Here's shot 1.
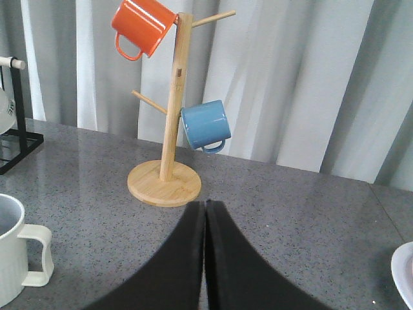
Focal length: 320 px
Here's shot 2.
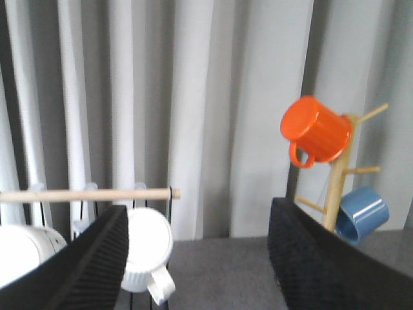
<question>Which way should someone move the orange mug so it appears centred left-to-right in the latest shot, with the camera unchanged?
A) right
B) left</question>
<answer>B</answer>
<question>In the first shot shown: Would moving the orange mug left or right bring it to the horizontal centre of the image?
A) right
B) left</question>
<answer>A</answer>
